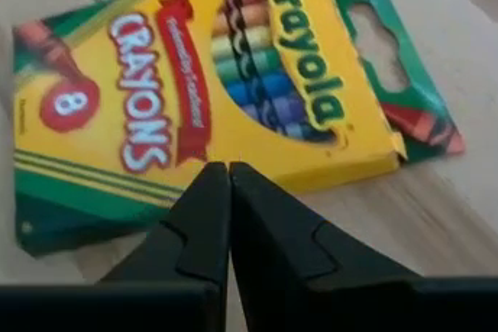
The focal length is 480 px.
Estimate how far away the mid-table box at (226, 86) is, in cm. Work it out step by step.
Actual size: about 11.4 cm
Edge pixels: (13, 137), (412, 42)
Size in pixels = sqrt((412 - 13)^2 + (137 - 42)^2) = 410 px
Depth = focal length * actual size / size in pixels = 480 * 11.4 / 410 = 13.3 cm
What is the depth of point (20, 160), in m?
0.128
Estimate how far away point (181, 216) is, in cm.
7.8
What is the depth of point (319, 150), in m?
0.113
